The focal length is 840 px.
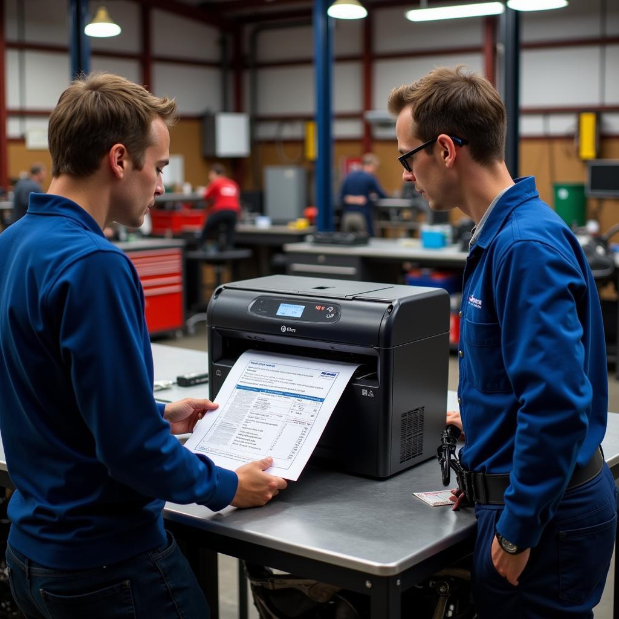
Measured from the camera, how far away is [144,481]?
4.11ft

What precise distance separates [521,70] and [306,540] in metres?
9.75

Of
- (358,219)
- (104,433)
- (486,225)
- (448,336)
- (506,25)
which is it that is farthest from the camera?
(358,219)

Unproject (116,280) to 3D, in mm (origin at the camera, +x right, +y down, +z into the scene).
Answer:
(-275, -41, 1201)

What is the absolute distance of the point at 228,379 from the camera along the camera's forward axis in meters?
1.76

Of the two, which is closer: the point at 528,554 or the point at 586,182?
the point at 528,554

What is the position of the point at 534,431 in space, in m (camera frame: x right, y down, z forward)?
(0.34, 0.18, 1.26)

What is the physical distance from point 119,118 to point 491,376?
2.38ft

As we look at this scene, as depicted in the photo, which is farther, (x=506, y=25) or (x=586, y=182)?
(x=586, y=182)

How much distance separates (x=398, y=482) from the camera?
1.65 meters

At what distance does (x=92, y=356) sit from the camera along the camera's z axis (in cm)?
119

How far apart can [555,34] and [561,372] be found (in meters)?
9.78

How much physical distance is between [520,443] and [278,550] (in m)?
0.44

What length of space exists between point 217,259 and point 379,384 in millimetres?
6164

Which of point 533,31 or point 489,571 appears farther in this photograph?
point 533,31

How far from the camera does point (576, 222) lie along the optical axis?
964 centimetres

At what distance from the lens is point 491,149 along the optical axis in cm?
145

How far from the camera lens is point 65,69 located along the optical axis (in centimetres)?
1061

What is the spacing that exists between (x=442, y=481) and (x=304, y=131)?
429 inches

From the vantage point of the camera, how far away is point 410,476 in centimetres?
168

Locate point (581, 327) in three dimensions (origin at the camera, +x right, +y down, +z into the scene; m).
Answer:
(0.43, 0.03, 1.33)

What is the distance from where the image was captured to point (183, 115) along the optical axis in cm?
1183

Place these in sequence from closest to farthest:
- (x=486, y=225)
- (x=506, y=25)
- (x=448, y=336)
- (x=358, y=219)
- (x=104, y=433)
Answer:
(x=104, y=433)
(x=486, y=225)
(x=448, y=336)
(x=506, y=25)
(x=358, y=219)
